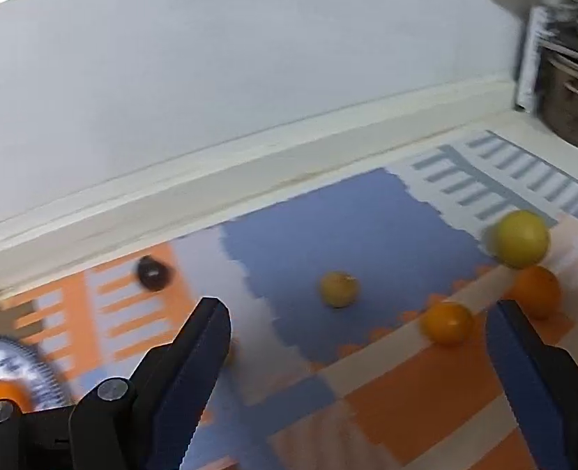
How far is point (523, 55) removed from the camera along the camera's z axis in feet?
1.74

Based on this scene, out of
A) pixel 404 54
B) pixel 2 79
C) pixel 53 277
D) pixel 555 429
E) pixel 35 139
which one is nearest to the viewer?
pixel 555 429

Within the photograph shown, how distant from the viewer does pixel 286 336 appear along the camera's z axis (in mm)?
302

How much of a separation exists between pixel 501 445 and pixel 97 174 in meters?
0.38

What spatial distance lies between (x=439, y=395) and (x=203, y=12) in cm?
34.1

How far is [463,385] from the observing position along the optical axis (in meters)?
0.25

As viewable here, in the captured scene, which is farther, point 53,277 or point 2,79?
point 53,277

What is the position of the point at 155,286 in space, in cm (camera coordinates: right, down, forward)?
(-11.0, 4.3, 33.8)

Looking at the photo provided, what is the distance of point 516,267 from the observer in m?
0.33

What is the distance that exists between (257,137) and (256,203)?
0.07 meters

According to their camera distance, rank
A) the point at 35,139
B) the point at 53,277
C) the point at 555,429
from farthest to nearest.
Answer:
the point at 53,277
the point at 35,139
the point at 555,429

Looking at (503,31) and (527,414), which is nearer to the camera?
(527,414)

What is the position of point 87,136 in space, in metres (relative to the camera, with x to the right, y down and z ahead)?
(-0.177, -0.079, 0.335)

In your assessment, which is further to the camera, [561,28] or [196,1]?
[561,28]

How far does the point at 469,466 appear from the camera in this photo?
0.21 metres

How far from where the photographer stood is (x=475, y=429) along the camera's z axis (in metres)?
0.23

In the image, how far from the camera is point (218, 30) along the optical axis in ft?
1.10

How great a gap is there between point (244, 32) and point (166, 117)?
0.10 meters

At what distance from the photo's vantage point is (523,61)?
53.7 cm

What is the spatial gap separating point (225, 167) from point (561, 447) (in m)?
0.38

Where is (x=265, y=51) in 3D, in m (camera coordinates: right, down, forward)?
(-0.025, -0.166, 0.367)

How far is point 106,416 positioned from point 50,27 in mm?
311

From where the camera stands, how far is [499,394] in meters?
0.24
